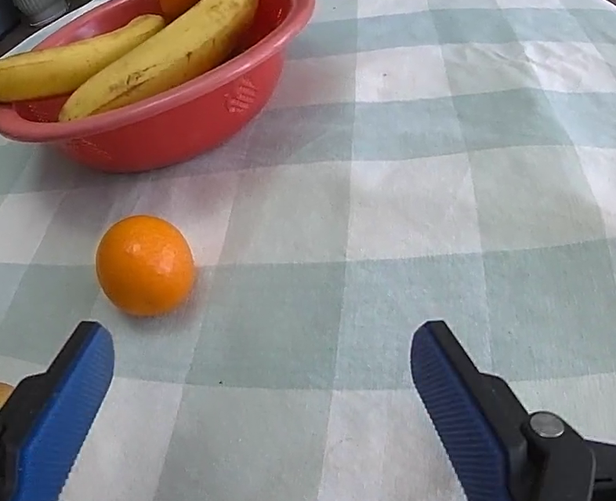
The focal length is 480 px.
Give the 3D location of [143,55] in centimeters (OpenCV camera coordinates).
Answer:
(-7.9, -9.4, 20.8)

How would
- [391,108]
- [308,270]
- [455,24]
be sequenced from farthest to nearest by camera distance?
[455,24]
[391,108]
[308,270]

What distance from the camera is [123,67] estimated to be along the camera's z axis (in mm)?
204

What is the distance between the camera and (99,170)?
23.6 centimetres

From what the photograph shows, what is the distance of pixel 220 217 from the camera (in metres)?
0.213

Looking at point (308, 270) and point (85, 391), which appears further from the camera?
point (308, 270)

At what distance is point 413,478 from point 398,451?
1.0 cm

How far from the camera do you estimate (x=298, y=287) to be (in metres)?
0.184

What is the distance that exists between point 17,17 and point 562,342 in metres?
2.833

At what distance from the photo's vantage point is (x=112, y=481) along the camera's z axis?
14.4cm

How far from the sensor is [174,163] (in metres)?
0.234

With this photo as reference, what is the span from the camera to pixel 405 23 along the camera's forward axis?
0.977 feet

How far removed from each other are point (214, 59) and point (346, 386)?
17.3 centimetres

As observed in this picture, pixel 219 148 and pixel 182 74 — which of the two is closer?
pixel 182 74

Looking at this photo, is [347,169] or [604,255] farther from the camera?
[347,169]

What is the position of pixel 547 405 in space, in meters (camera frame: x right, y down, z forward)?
(0.077, 0.051, 0.136)

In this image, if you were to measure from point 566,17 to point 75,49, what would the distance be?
0.320m

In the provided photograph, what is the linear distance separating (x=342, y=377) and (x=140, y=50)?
6.91 inches

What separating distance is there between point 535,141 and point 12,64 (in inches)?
10.40

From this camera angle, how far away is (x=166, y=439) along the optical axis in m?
0.153

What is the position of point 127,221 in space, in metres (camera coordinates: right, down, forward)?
(-0.069, -0.010, 0.176)

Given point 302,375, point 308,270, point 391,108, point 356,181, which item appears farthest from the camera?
point 391,108

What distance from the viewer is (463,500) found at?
4.87 inches
